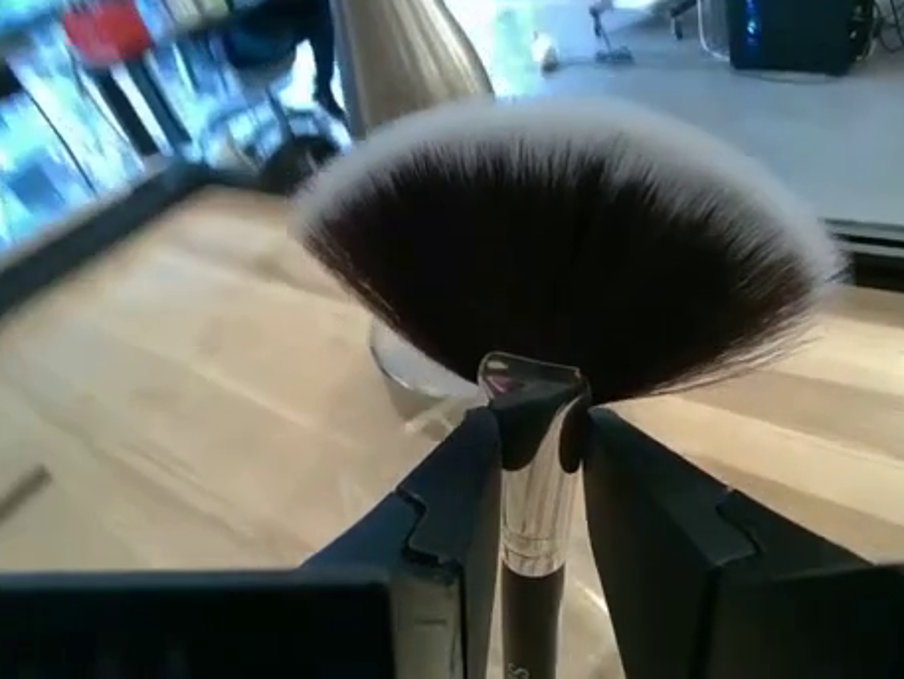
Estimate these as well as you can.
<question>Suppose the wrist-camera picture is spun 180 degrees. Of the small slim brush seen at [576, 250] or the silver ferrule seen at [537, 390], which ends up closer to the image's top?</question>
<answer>the silver ferrule</answer>
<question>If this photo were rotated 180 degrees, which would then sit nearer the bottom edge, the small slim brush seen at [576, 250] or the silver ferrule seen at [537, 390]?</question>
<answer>the small slim brush</answer>
